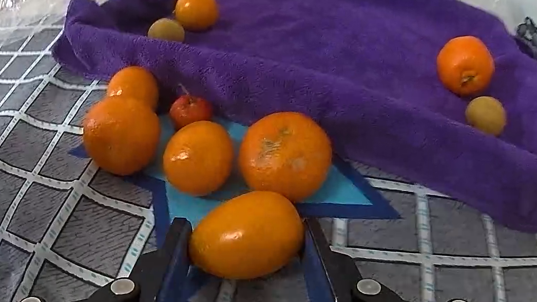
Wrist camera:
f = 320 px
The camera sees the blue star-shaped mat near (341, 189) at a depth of 14.7 cm.
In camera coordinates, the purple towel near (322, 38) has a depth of 22.6 cm.
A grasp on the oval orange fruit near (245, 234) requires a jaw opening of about 4.0 cm.
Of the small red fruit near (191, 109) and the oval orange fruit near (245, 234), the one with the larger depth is the small red fruit.
